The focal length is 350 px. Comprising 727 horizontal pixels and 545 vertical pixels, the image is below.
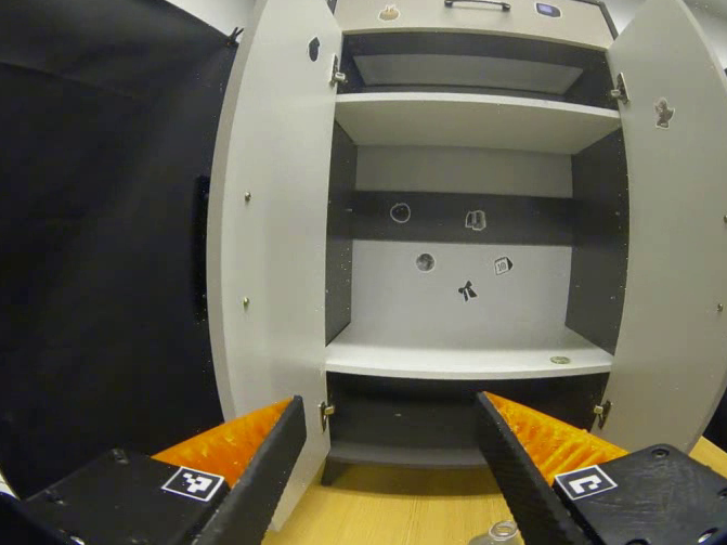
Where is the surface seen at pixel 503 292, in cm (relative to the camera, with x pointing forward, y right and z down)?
(69.6, 29.2, 5.0)

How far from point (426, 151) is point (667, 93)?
0.50 m

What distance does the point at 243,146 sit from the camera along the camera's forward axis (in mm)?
253

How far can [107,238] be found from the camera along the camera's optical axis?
695 millimetres

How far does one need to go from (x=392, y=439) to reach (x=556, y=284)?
0.49 meters

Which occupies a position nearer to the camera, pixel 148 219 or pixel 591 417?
pixel 591 417

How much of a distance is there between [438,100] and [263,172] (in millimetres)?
294

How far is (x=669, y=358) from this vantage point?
0.29 m

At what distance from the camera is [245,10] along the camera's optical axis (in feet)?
3.99

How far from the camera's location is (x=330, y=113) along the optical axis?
44.7 centimetres

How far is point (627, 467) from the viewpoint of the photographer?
2.34 inches

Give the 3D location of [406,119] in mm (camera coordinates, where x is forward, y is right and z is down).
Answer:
(521, 66, -283)

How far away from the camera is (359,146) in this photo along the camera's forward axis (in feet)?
2.30

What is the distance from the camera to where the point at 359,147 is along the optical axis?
701 mm

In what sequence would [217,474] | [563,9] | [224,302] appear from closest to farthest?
[217,474] < [224,302] < [563,9]

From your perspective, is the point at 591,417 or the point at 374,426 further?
the point at 374,426

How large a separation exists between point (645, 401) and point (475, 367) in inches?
10.55

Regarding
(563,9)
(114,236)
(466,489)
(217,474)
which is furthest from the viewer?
(114,236)

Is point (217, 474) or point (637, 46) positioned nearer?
point (217, 474)

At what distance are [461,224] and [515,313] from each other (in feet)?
0.81

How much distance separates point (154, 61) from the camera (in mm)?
657

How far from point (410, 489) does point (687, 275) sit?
63.8cm

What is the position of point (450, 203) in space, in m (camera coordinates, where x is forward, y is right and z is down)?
(0.689, 0.176, -0.160)
